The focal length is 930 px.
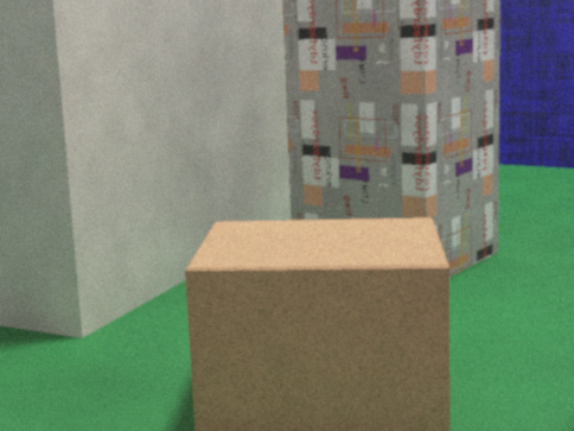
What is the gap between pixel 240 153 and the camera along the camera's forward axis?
0.471 metres

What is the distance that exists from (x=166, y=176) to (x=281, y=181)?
0.403ft

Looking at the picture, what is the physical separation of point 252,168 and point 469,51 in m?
0.132

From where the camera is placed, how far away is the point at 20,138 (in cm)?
34.9

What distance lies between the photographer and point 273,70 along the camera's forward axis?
0.501 metres

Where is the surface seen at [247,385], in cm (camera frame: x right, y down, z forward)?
(-1.1, 4.9, 26.9)

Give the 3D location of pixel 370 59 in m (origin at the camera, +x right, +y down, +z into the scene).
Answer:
(0.035, -0.066, 0.395)

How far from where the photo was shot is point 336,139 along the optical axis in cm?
41.5

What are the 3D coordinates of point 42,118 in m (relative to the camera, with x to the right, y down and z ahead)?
(-0.092, -0.036, 0.343)

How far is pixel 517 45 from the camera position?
38.93 inches

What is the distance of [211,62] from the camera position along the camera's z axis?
1.439 feet

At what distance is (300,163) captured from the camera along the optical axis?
1.411 ft

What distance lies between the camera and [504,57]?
999 mm

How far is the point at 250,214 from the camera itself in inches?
19.16
